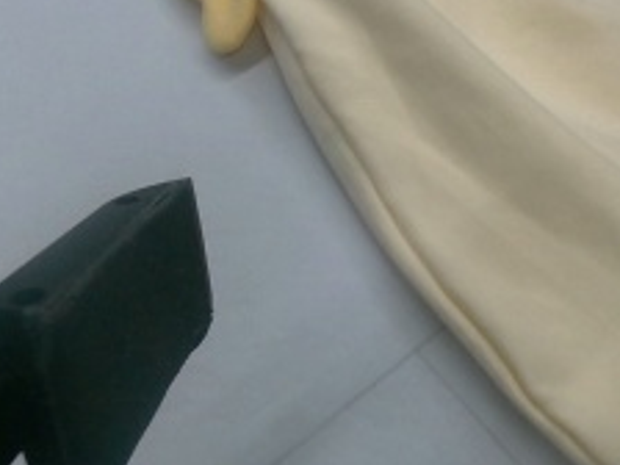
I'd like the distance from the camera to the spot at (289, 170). Somewhere near 19.0 centimeters.
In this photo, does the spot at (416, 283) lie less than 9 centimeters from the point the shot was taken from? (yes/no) no
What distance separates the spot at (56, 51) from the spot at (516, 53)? Roughly 15.2 centimeters.
